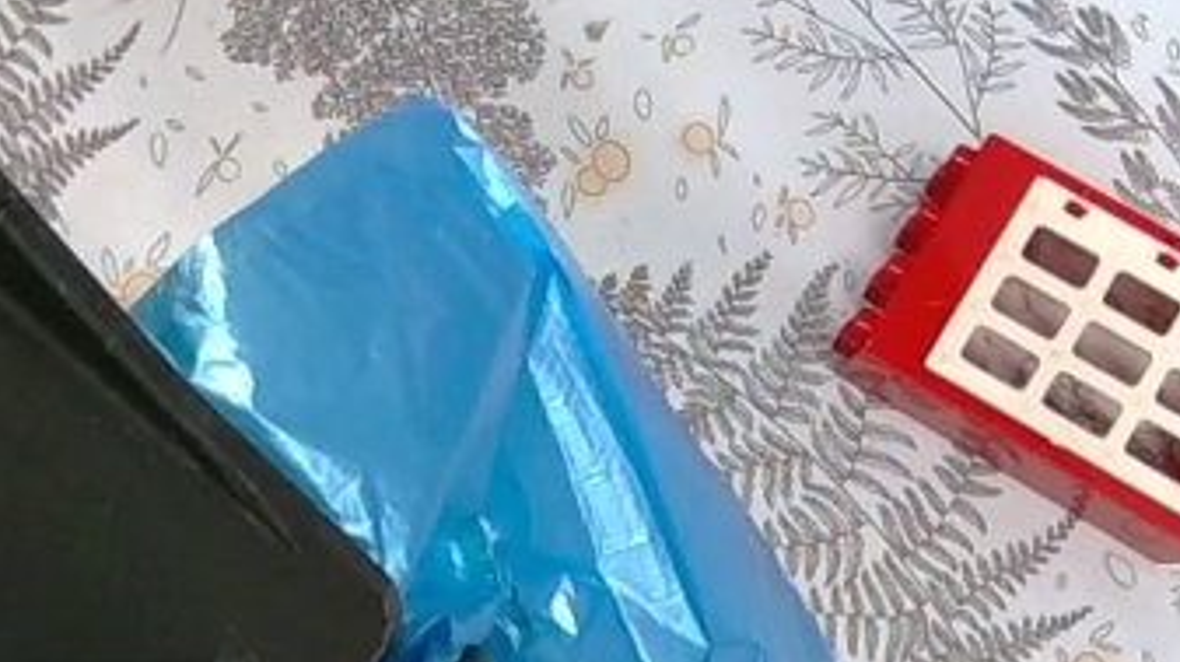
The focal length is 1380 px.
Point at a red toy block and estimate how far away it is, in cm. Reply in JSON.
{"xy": [1055, 331], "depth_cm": 32.6}
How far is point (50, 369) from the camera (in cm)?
10.4
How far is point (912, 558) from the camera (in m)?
0.357
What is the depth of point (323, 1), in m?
0.383
